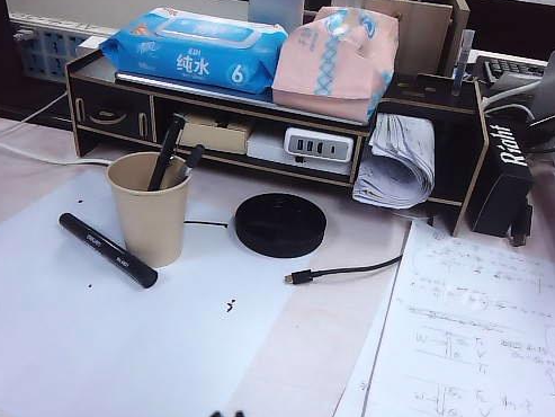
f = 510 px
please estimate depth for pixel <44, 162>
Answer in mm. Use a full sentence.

Relative to the camera, pixel <44, 162> sits at a depth of 644 mm.

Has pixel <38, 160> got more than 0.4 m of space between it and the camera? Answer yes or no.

yes

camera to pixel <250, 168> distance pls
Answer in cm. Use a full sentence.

The z-distance from the camera to pixel <250, 168> is 67.6 cm.

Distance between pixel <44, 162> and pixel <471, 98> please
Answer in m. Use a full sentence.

Measured point to point, pixel <44, 162> and pixel <471, 98> are 0.539 m apart.

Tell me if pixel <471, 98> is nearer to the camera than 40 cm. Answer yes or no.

no

